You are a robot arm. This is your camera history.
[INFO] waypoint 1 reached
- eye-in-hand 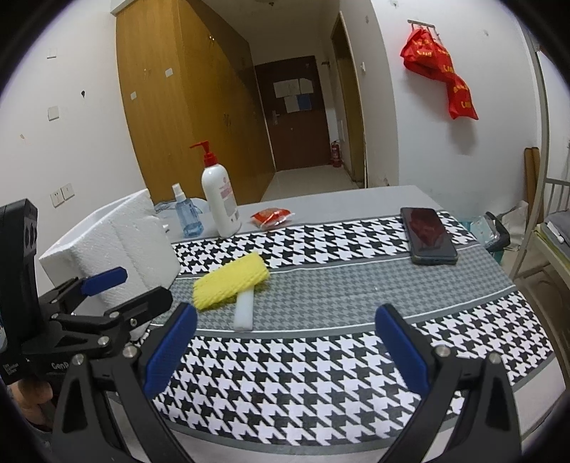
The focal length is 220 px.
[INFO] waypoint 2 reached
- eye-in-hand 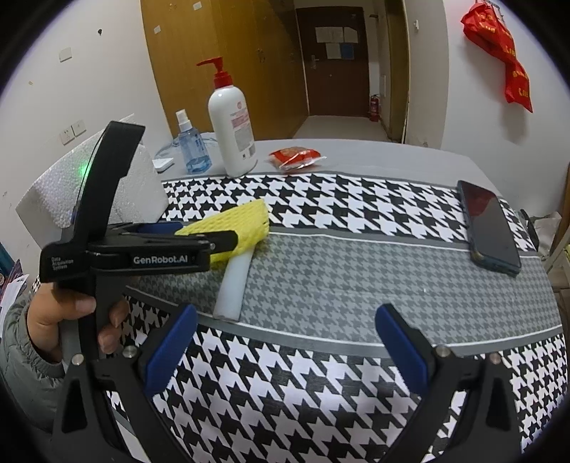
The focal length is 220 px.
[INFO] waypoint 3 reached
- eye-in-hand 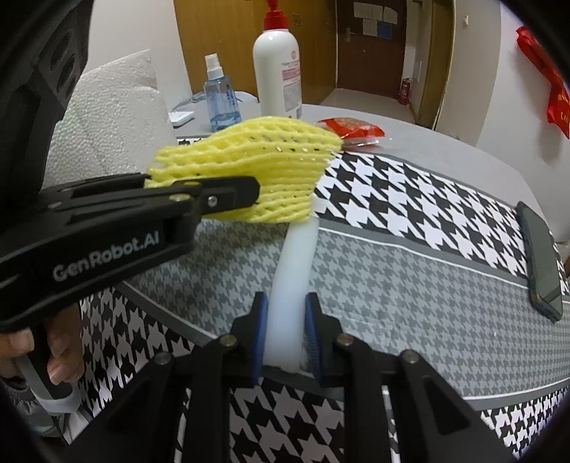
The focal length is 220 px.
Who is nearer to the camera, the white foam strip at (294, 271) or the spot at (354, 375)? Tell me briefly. Should be the spot at (354, 375).
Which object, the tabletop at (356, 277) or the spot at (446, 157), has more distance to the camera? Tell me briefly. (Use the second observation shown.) Farther: the spot at (446, 157)
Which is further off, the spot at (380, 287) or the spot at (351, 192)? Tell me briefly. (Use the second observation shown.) The spot at (351, 192), by depth.
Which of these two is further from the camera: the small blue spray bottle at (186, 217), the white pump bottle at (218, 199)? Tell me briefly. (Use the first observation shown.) I'd go with the small blue spray bottle.
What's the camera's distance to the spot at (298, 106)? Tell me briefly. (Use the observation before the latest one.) Somewhere near 264.5 centimetres.
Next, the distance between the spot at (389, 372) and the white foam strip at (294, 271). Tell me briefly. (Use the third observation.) That's roughly 8.5 centimetres.
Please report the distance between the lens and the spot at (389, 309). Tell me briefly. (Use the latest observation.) Somewhere near 12.4 centimetres.
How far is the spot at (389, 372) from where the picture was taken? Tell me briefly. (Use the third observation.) Roughly 6.2 centimetres from the viewpoint.
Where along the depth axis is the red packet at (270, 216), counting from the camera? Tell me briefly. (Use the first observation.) It's roughly 42.1 centimetres from the lens.
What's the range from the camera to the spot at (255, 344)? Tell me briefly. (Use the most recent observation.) The depth is 7.8 centimetres.
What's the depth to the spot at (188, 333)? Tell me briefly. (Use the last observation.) 12.4 centimetres.
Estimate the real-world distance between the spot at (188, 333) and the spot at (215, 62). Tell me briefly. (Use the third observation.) About 32.3 centimetres apart.
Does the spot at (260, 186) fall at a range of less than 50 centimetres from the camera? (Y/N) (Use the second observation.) Y
